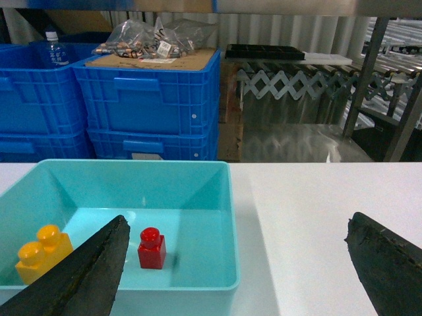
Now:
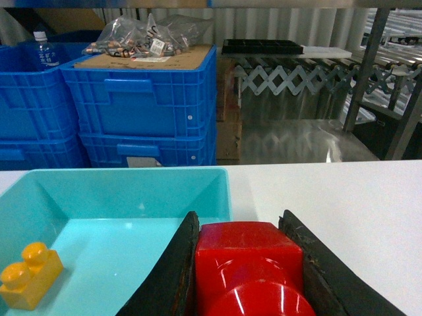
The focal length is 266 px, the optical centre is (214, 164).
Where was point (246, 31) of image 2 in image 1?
[249, 36]
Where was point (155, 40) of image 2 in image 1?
[162, 42]
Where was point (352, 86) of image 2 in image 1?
[352, 92]
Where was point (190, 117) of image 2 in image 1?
[194, 116]
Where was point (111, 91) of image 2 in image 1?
[120, 89]
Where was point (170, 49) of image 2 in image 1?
[176, 51]
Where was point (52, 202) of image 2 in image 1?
[63, 191]
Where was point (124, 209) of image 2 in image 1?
[130, 199]
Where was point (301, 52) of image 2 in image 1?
[303, 59]
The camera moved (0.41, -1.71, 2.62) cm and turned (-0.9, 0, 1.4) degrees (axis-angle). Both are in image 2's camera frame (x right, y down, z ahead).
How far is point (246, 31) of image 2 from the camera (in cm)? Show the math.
Same point in image 1: (249, 36)
Lens distortion: small
Without the rotation = (249, 36) rotated by (0.9, 0, -1.4) degrees = (246, 30)
Disparity in y = 30 - 31 = -1 px, too small to triangulate
Depth ~ 189.2 cm
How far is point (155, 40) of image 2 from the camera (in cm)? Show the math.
Same point in image 1: (162, 42)
Lens distortion: small
Without the rotation = (162, 42) rotated by (0.9, 0, -1.4) degrees = (159, 38)
Disparity in x = 159 - 155 = 4 px, too small to triangulate
Depth ~ 74.2 cm
